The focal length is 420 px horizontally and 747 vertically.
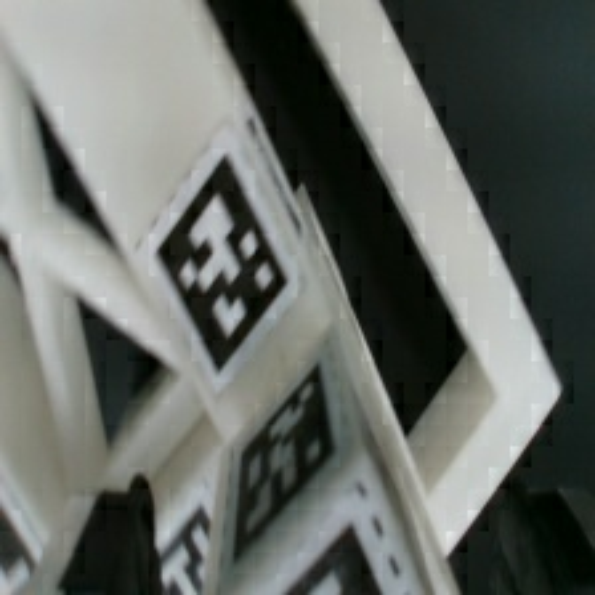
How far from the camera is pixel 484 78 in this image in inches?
7.21

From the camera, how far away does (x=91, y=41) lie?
0.081 meters

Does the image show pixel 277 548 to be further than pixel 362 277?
No

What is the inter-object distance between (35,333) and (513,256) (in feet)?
0.625

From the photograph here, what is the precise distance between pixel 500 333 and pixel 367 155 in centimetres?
6.9

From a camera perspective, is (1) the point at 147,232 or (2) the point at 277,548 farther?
(1) the point at 147,232

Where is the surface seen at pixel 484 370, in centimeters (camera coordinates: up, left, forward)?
(-1.8, -7.7, 17.7)

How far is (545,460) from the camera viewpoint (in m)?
0.218

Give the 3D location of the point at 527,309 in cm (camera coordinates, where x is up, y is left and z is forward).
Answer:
(-0.4, -10.9, 20.3)

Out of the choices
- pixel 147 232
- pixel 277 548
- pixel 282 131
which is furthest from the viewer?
pixel 282 131

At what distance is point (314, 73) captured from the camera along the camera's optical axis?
17.6 cm

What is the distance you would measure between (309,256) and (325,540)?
0.134 feet

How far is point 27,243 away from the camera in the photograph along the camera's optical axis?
0.094m

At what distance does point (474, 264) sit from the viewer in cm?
16.8

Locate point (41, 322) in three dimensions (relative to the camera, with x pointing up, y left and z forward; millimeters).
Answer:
(-4, 60, 97)

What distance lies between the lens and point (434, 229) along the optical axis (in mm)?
164

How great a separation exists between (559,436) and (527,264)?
0.058m

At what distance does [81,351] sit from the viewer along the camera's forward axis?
0.106m

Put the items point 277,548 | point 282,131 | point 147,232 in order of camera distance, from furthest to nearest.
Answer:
point 282,131
point 147,232
point 277,548

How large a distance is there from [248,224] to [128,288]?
3.1cm

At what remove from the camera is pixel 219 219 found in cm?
8.7

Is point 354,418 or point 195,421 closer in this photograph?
point 354,418

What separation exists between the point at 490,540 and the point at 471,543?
0.010 metres
